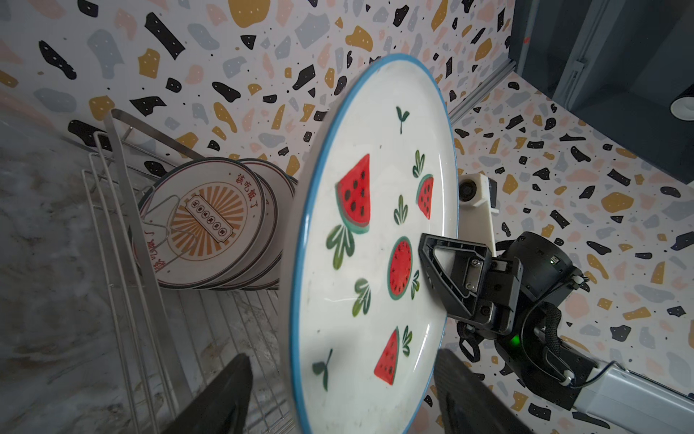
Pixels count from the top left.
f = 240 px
1. how far is the round cream ceramic sunburst plates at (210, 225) off the gripper centerline, left or right?
1: left 177 mm 2: right 177 mm
1
2. How much further along its pointing direction must the tool tip go to reach the level of the round cream ceramic sunburst plates?
1: 228 mm 2: 382 mm 3: 640 mm 4: 136 mm
1
